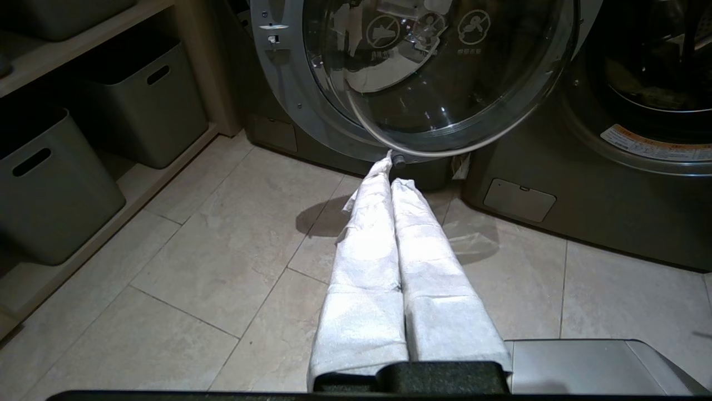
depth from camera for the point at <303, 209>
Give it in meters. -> 1.08 meters
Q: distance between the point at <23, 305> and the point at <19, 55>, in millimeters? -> 557 millimeters
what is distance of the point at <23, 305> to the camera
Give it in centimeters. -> 84 centimeters
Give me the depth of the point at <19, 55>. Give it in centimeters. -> 75 centimeters
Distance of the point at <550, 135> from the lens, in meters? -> 0.82 meters
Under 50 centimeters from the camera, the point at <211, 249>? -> no
